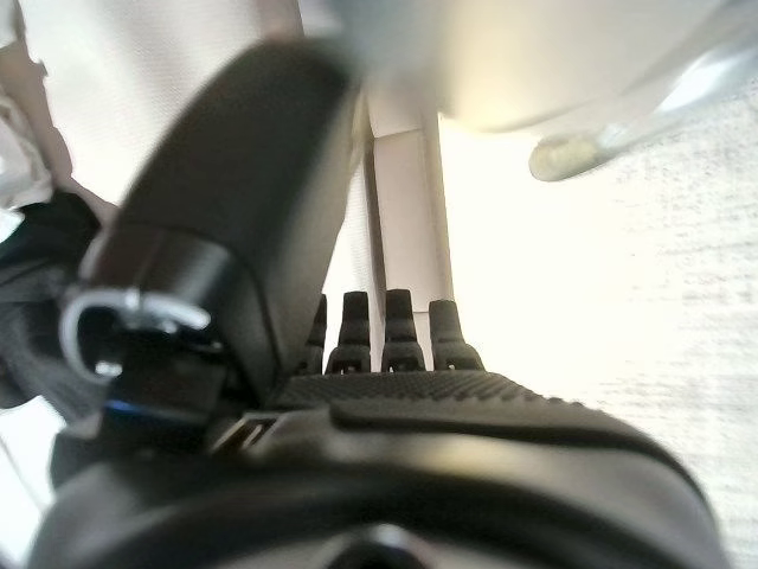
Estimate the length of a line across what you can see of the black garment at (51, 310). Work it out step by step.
True size ≈ 20.8 cm
Edge pixels: (51, 200), (51, 404)
Apparent size = 404 - 200 = 204 px
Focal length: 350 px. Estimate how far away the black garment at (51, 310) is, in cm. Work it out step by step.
Distance = focal length · true size / apparent size = 350 · 20.8 / 204 = 35.7 cm
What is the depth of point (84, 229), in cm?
36.1
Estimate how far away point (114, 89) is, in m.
0.332
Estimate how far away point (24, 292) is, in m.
0.332
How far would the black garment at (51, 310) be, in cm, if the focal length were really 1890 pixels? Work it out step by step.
Distance = focal length · true size / apparent size = 1890 · 20.8 / 204 = 192.7 cm
